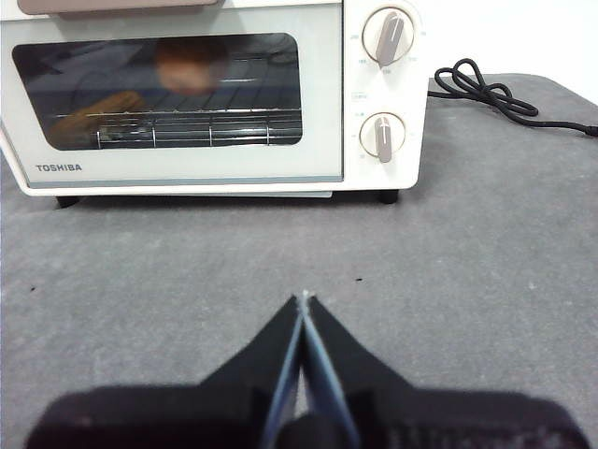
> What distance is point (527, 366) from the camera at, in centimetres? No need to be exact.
approximately 25 centimetres
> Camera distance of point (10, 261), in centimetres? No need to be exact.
approximately 35 centimetres
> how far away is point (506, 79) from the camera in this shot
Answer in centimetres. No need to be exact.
approximately 72 centimetres
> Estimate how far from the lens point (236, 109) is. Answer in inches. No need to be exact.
approximately 13 inches
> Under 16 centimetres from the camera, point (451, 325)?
no
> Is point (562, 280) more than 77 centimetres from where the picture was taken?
no
